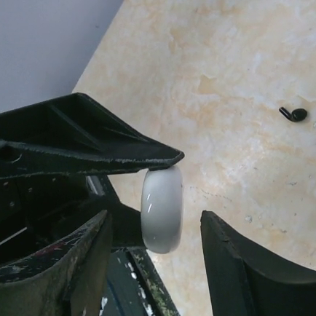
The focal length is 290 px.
If I wanted my jaws lined up with the case located at (163, 210), how far would I slide sideways? Answer: Right by 0.3 centimetres
Work out how far the case located at (163, 210) is from the camera's viewpoint. Answer: 13.6 centimetres
